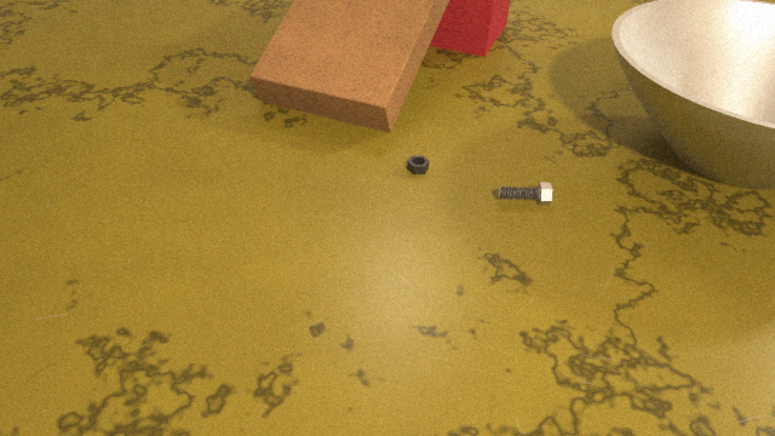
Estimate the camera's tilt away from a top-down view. 50°.
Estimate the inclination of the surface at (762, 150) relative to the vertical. 36°.
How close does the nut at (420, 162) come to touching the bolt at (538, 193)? 1.5 inches.
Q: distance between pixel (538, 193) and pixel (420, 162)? 2.4 inches.
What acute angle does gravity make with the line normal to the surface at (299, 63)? 24°.
